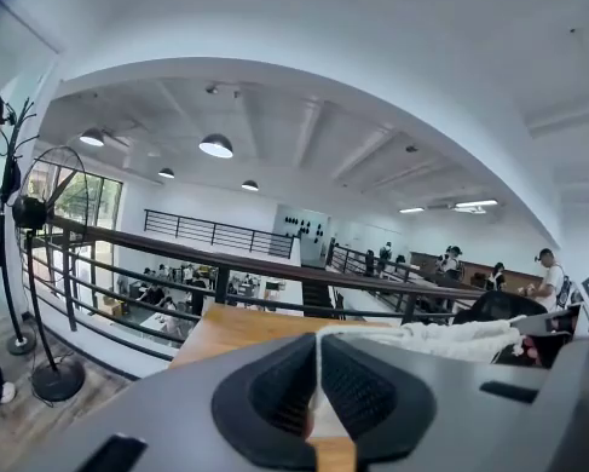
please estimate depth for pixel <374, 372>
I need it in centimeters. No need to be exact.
roughly 6 cm
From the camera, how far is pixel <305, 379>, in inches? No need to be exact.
roughly 3 in
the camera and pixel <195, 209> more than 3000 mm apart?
yes
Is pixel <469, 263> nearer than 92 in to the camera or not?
no
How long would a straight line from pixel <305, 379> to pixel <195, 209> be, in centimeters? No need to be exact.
roughly 703 cm
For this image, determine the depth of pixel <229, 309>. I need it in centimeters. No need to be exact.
roughly 83 cm
